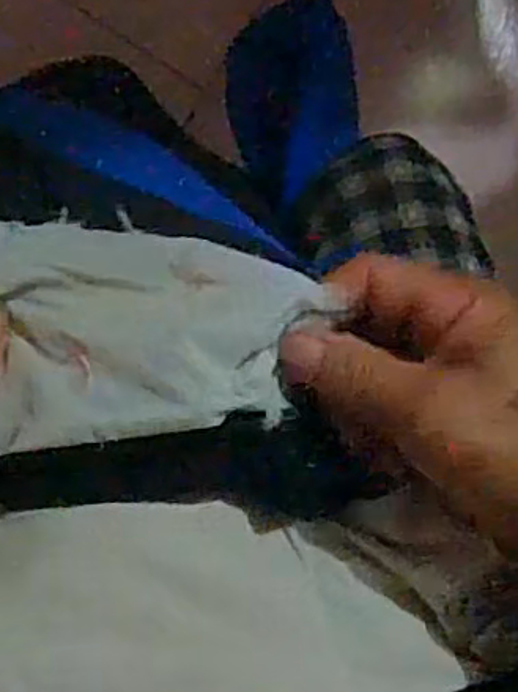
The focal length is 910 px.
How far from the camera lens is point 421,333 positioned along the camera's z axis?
317 mm

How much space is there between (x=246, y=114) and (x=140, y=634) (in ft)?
1.310

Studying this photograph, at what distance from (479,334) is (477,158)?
78.8 centimetres

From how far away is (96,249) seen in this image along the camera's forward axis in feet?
1.055

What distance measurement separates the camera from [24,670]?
319 millimetres

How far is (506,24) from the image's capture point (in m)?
1.002

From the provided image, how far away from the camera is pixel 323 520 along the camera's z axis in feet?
1.115

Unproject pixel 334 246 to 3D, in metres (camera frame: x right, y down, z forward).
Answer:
(0.040, -0.053, 0.486)

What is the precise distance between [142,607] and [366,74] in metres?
0.851

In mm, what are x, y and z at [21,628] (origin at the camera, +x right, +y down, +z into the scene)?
(-85, 101, 324)

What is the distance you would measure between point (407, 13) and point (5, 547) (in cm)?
87.2

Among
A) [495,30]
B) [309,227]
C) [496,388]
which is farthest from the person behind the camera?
[495,30]

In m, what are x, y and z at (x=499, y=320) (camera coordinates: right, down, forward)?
(0.082, -0.009, 0.310)

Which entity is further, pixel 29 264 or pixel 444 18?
pixel 444 18

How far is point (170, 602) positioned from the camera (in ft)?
1.098

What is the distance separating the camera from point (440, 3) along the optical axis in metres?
1.019

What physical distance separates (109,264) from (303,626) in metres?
0.150

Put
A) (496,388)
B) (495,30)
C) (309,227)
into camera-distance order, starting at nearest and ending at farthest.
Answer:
(496,388) < (309,227) < (495,30)

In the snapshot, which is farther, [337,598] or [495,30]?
[495,30]

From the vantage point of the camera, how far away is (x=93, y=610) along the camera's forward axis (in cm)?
33.0

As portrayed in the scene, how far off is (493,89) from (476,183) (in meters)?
0.105

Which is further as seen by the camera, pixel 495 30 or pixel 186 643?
pixel 495 30

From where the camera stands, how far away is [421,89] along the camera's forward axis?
1.054 metres
